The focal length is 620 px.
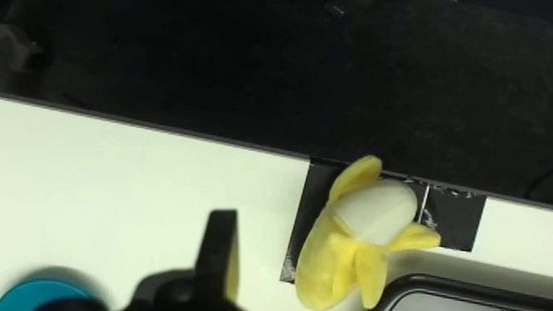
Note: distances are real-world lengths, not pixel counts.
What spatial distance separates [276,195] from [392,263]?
0.12 metres

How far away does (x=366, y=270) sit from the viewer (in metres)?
0.46

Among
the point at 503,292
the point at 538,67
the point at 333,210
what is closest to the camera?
the point at 333,210

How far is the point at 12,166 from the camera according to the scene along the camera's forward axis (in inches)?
20.07

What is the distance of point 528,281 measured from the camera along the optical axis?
1.746 ft

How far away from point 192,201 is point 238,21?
32.02 inches

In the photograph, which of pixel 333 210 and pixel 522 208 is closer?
pixel 333 210

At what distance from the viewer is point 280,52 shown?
4.182 ft

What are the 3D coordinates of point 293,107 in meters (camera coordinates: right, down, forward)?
(0.036, -0.101, 1.294)

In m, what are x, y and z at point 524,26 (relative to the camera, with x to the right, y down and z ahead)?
(0.501, -0.260, 1.244)

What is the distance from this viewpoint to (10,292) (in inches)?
20.49

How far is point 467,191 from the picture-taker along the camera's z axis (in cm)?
51.4

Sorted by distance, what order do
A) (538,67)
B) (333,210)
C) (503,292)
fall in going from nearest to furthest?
(333,210)
(503,292)
(538,67)

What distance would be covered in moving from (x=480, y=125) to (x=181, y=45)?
64.2 centimetres

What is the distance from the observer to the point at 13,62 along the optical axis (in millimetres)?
1240

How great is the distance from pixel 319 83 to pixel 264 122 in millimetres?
143

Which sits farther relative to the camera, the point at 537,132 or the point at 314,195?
the point at 537,132

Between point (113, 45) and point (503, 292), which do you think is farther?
point (113, 45)

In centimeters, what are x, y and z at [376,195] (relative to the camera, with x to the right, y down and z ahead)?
(7.4, 2.9, 45.5)

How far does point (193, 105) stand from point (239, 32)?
182 mm

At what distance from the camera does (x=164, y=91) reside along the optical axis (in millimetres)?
1305

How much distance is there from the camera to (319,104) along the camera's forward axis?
1.29 meters

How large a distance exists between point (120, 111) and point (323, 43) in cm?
45.0
